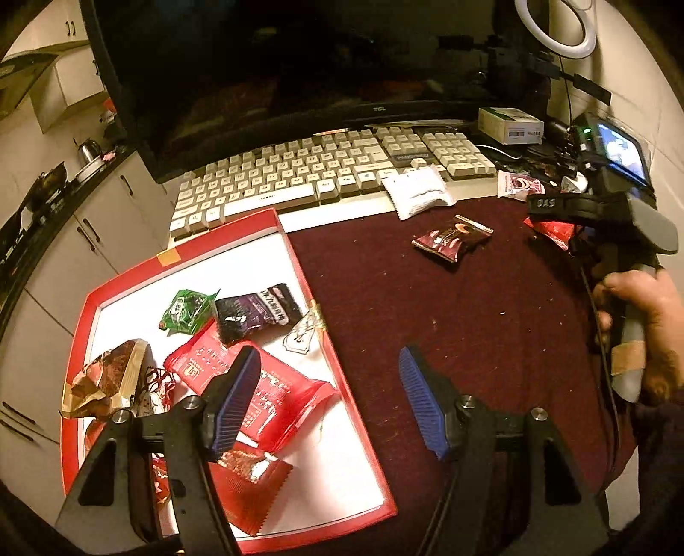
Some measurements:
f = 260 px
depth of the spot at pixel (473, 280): 19.4 centimetres
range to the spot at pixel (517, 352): 14.6 centimetres
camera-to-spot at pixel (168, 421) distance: 6.2 centimetres
